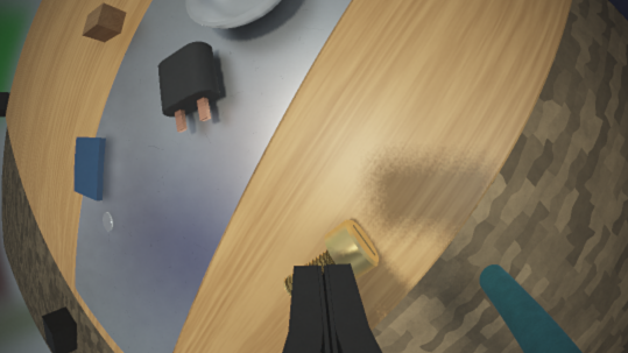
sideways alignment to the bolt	0.014 m right
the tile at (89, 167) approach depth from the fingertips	0.147 m
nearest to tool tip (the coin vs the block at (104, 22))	the coin
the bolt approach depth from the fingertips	0.023 m
